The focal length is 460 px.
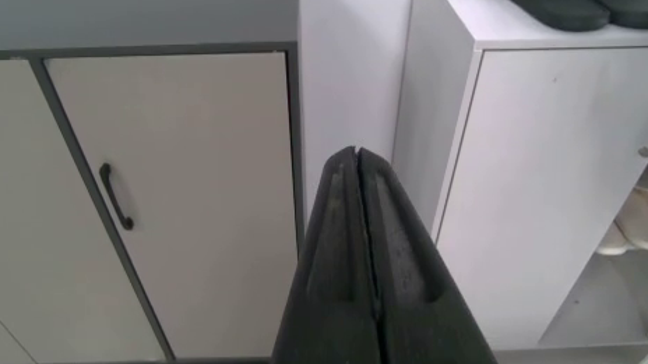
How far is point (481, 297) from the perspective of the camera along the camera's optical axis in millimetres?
737

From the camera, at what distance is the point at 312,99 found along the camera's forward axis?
784mm

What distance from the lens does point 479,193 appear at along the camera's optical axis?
1.875ft

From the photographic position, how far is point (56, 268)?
0.639 meters

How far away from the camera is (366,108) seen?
31.53 inches

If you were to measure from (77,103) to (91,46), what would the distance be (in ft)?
0.217

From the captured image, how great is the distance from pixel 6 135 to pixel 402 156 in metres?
0.548

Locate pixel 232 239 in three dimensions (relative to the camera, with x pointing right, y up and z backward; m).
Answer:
(-0.120, -0.075, -0.606)

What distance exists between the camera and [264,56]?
43.3cm

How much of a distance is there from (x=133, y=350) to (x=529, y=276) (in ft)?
2.176

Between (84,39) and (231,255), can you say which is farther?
(231,255)

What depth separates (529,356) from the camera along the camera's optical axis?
3.169 feet

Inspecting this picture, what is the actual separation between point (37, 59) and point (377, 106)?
1.688ft

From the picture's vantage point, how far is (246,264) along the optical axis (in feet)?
2.108

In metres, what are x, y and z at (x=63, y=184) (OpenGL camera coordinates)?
(-0.301, -0.003, -0.532)

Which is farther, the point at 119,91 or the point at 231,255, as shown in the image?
the point at 231,255

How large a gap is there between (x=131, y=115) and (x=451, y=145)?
0.342 meters

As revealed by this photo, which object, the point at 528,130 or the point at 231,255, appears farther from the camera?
the point at 231,255

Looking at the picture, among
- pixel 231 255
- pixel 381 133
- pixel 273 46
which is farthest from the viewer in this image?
pixel 381 133

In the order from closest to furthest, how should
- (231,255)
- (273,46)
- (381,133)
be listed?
(273,46)
(231,255)
(381,133)

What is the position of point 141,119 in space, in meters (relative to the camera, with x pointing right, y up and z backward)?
(-0.187, 0.064, -0.475)

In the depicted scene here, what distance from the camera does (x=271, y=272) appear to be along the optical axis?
2.157ft

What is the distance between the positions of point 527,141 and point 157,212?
1.444 feet
